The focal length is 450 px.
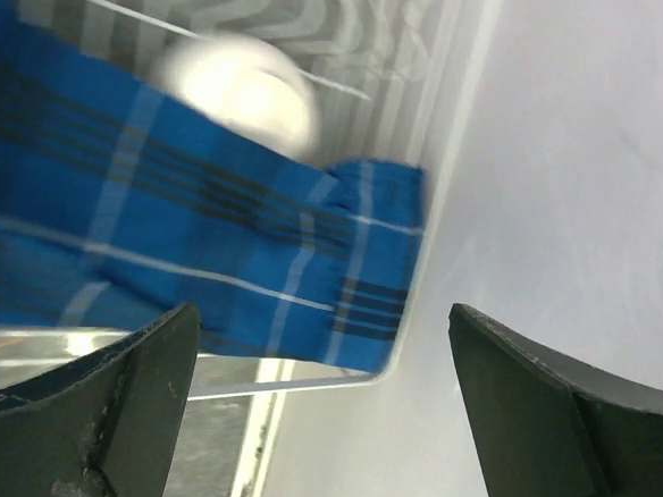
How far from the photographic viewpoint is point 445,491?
270 mm

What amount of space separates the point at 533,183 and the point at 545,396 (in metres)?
0.186

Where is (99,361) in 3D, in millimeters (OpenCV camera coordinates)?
(-51, 25, 96)

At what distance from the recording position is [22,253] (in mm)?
201

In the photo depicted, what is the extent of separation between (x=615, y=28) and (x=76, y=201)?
0.916ft

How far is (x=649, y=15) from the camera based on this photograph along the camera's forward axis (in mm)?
202

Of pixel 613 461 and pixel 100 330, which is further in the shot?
pixel 100 330

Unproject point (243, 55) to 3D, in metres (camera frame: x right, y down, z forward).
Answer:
(-0.053, -0.117, 0.270)

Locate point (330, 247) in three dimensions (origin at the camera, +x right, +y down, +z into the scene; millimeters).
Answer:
(0, 0, 309)

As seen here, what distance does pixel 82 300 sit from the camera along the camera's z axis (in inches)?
8.46

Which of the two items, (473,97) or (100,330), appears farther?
(473,97)

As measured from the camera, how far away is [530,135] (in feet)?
0.818

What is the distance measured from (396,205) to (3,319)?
23.4 centimetres

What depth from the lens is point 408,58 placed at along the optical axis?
13.43 inches

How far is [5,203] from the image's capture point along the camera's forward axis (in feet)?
0.679

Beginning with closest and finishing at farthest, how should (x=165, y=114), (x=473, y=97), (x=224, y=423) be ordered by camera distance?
(x=165, y=114) → (x=473, y=97) → (x=224, y=423)

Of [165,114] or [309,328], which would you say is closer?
[165,114]

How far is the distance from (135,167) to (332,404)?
254 mm

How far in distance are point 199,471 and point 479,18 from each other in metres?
0.430

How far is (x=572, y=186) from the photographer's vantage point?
0.224 meters

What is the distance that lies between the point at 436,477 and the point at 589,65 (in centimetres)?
25.2

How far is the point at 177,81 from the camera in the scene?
0.855 feet

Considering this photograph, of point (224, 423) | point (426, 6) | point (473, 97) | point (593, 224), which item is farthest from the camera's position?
point (224, 423)
